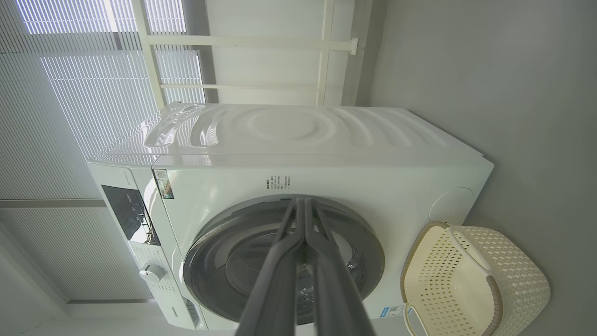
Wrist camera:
Q: How far away from the viewer does pixel (280, 126) sit? Answer in millimetres.
A: Roughly 632 mm.
Q: I want to know how far pixel (510, 320) is from the camera. Answer in millimetres.
A: 354 mm from the camera.
Q: Tell me how far into the scene pixel (382, 244) sits, measured from the camera. Answer in millimetres.
A: Roughly 568 mm from the viewpoint.
Q: How far is pixel (204, 212) from me, looking through this camera? Answer in millimetres.
A: That's 472 mm.
Q: Please determine how far apart pixel (204, 212) and pixel (392, 149) are. Answer in millimetres.
A: The distance is about 438 mm.
Q: I need to know if pixel (202, 68) is closer than 2000 mm to the camera. Write 1 for yes and 0 for no.
A: 1
